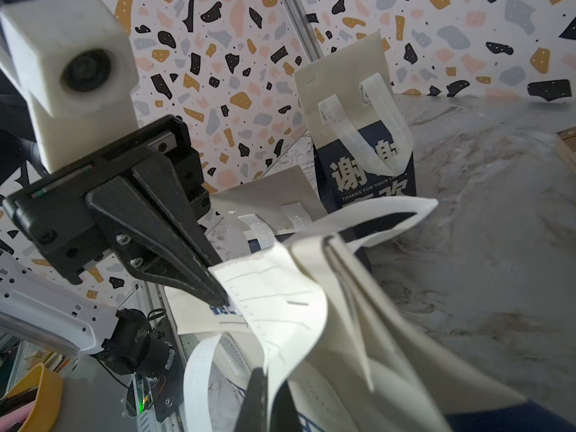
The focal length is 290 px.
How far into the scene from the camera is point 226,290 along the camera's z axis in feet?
0.417

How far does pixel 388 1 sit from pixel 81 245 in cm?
68.8

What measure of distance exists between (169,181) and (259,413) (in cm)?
11.4

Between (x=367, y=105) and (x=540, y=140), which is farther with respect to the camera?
(x=540, y=140)

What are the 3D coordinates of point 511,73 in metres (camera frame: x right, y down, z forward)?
(0.388, -0.233, 0.535)

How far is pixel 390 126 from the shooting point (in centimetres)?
38.6

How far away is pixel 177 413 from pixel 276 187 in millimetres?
425

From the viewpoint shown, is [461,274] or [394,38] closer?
[461,274]

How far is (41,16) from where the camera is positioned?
3.28 inches

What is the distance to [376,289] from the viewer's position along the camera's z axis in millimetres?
73

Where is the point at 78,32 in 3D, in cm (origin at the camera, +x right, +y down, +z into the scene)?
(-6.8, -5.5, 8.8)

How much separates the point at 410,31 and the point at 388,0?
0.073m

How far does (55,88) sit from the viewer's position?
0.092 meters

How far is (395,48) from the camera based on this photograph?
663 millimetres

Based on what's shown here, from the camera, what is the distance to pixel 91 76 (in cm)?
10.1

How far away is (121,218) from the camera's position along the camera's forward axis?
13.3 centimetres

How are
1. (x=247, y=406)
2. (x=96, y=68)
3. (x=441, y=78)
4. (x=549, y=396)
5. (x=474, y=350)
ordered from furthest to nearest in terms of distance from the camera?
(x=441, y=78) > (x=474, y=350) > (x=549, y=396) > (x=96, y=68) > (x=247, y=406)

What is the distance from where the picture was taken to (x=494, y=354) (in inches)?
13.10

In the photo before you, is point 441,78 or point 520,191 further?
point 441,78

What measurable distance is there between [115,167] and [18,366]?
3.923ft

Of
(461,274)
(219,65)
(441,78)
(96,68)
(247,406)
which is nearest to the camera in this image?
(247,406)

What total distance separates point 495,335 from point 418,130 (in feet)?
1.288

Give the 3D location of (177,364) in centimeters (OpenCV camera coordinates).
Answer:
(-21.3, 26.5, 53.3)
